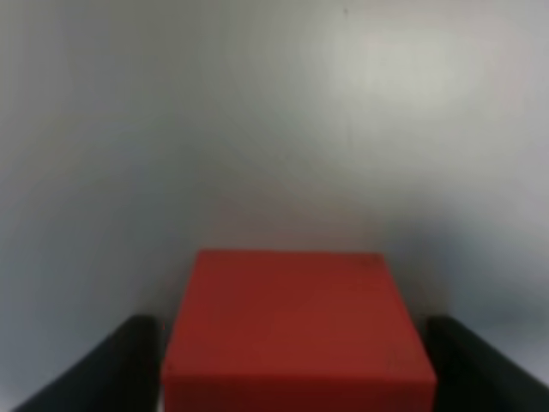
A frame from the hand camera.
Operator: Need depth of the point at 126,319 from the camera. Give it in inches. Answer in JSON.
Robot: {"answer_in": 4.7}
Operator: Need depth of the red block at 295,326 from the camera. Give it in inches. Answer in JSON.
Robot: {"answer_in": 3.8}
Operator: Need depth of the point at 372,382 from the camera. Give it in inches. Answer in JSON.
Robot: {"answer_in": 3.4}
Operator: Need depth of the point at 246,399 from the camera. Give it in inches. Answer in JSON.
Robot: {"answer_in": 3.4}
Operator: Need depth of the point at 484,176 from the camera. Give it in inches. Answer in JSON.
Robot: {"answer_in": 4.5}
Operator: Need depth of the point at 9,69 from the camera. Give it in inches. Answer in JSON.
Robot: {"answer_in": 4.0}
